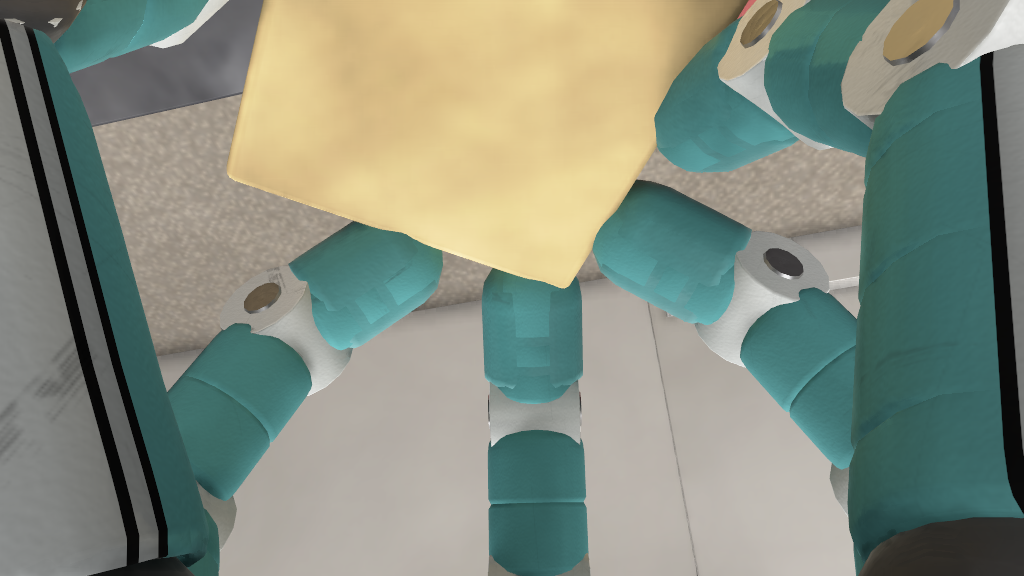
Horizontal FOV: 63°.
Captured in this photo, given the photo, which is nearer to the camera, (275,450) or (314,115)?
(314,115)

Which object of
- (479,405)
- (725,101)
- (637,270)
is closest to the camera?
(725,101)

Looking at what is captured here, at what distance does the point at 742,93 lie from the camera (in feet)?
0.346

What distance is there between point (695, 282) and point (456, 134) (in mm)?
43

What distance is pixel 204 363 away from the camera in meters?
0.128

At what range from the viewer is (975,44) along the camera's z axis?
0.064 m

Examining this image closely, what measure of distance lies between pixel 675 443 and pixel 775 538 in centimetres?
15.0

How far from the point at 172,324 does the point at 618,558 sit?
0.716 metres

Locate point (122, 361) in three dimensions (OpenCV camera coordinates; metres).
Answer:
(-0.023, 0.004, 0.049)

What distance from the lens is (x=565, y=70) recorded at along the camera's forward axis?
11.8cm

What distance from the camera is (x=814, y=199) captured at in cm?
105.4

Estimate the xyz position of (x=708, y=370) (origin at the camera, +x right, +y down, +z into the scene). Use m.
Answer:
(0.233, 0.098, 0.999)

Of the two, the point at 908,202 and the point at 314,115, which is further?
the point at 314,115

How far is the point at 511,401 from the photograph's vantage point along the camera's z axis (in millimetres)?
151

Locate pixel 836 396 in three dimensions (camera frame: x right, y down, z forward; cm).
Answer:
(4.6, 1.5, 11.9)

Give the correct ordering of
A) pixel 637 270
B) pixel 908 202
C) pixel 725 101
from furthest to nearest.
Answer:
1. pixel 637 270
2. pixel 725 101
3. pixel 908 202

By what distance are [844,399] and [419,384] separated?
98.8cm

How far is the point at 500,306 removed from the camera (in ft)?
0.479

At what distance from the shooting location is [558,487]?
0.146 meters

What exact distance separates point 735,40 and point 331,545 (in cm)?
93.1

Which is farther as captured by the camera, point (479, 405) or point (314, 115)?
point (479, 405)

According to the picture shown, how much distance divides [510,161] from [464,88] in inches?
0.55

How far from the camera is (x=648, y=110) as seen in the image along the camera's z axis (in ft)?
0.399
